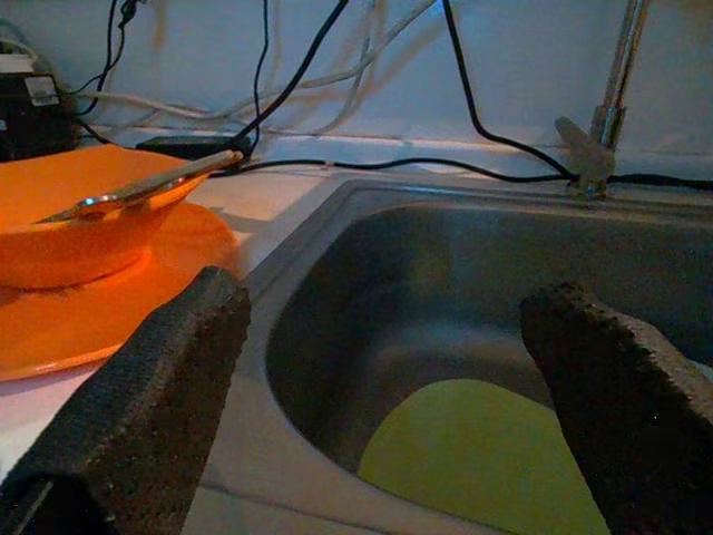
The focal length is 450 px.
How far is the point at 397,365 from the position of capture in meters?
0.467

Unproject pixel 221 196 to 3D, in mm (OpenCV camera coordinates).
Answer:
(-140, -67, 464)

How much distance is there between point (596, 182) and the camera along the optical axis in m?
0.444

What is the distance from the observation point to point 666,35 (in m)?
0.426

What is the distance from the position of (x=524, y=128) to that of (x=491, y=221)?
0.398 feet

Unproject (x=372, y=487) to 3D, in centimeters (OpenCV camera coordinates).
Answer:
(0.6, 8.0, 15.9)

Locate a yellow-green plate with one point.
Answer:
(479,457)

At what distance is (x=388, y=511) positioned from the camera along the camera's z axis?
0.149m

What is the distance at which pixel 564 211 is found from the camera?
0.436 meters

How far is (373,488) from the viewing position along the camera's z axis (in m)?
0.159

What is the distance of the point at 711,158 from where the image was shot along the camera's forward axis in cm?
46.9

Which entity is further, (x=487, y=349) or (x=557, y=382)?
(x=487, y=349)

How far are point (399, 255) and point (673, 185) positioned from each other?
1.005 ft

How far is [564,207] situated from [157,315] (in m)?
0.440

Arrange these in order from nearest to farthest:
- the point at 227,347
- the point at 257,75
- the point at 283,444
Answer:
the point at 227,347 < the point at 283,444 < the point at 257,75

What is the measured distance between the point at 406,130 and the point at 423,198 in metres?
0.117

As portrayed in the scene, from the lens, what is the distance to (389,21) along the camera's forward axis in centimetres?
46.9

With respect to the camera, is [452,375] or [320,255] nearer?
[320,255]
